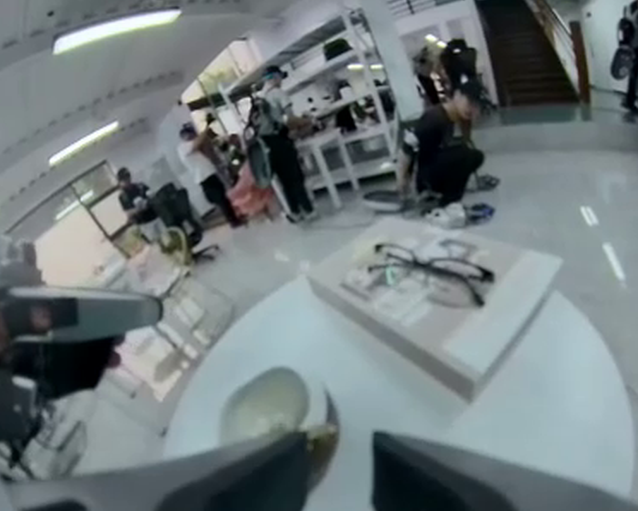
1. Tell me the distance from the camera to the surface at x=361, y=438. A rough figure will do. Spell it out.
Seventeen centimetres.
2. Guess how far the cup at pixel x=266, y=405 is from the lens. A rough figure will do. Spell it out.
Sixteen centimetres.
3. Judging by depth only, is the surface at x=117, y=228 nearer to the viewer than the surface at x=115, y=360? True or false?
False.
